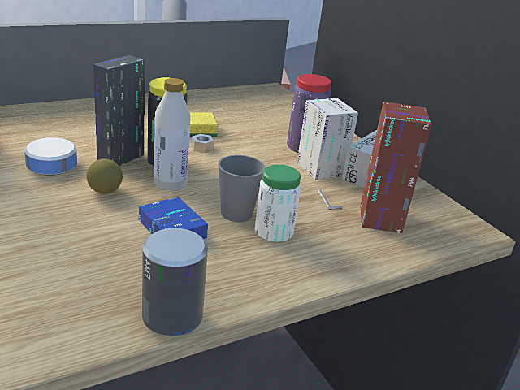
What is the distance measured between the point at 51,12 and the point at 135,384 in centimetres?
226.0

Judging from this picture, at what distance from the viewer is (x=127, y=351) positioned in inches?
26.01

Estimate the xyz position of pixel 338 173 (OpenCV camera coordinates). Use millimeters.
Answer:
(147, -40, 1089)

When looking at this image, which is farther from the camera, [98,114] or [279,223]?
[98,114]

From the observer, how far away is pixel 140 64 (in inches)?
38.98

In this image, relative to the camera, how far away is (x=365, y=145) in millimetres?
1065

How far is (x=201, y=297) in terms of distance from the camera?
0.69 meters

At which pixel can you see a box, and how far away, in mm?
[119, 109], 988 mm

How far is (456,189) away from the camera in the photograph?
47.65 inches

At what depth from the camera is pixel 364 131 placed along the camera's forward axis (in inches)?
56.66

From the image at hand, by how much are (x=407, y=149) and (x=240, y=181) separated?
256mm

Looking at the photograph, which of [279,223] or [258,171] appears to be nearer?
[279,223]

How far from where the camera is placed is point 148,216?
861 mm

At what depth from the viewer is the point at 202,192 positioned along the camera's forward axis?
3.250 ft

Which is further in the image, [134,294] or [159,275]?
[134,294]

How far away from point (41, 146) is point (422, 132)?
63.1cm

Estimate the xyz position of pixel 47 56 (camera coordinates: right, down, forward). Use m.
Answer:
(-0.443, -0.289, 1.211)

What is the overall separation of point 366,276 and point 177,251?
30.8 cm
